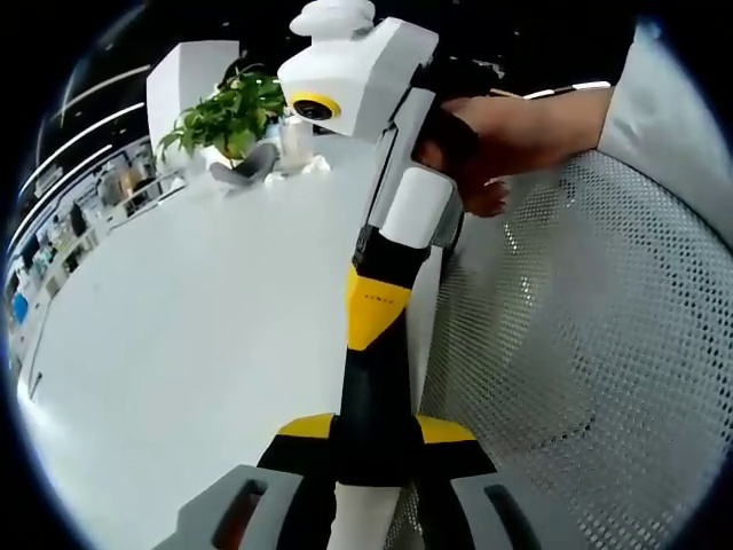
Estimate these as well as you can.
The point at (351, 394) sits 109 millimeters from the camera.
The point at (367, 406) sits 103 millimeters from the camera.
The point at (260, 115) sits 422 millimeters from the camera.
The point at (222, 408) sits 122 millimeters from the camera.
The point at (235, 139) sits 417 millimeters from the camera.
